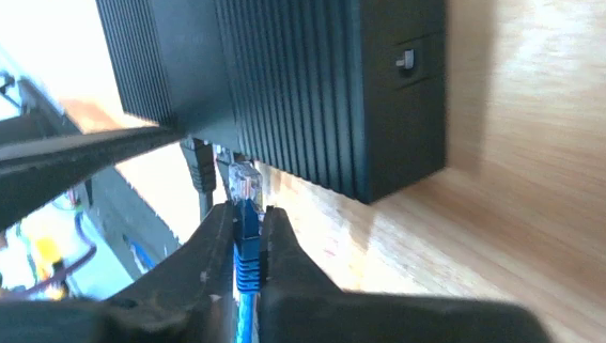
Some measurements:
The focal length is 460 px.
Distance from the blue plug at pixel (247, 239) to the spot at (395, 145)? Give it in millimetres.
As the crow flies, the spot at (395, 145) to the blue plug at pixel (247, 239) is 57 mm.
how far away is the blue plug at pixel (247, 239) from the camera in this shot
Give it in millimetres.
The blue plug at pixel (247, 239) sits 135 mm from the camera.
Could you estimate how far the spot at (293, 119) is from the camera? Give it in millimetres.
From where the picture was taken, the spot at (293, 119) is about 111 mm away.
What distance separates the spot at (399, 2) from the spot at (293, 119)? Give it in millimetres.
Taking depth into account, the spot at (399, 2) and the spot at (293, 119) are 36 mm apart.
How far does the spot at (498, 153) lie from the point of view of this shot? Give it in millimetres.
The z-distance from the camera to the spot at (498, 153) is 103 mm.
